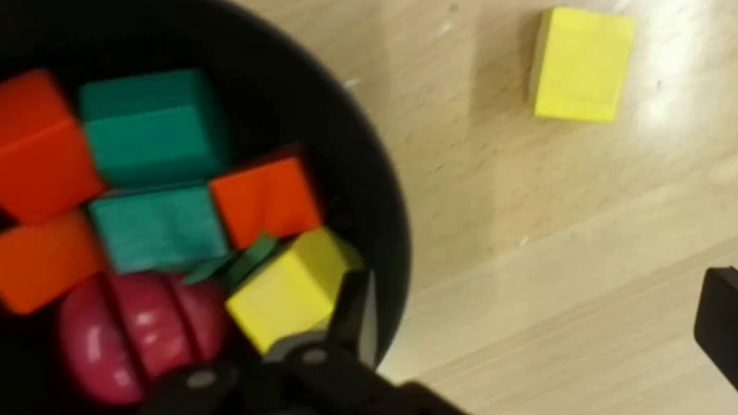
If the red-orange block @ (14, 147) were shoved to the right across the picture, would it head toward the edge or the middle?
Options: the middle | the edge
the middle
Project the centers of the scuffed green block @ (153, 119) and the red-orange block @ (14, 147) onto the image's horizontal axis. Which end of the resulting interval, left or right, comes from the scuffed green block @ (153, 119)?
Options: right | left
right
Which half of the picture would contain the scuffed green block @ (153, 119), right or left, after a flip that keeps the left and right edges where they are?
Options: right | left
left
